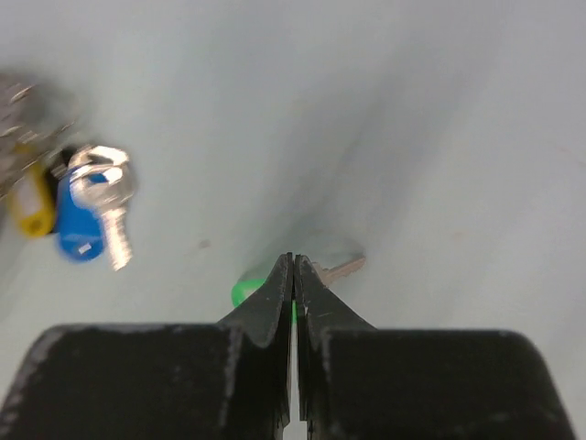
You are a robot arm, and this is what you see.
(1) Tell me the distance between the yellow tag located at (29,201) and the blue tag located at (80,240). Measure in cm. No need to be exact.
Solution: Around 3 cm.
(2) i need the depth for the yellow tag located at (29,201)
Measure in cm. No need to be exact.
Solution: Around 17 cm.
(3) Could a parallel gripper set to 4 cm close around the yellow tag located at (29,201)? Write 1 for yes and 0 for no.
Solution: 1
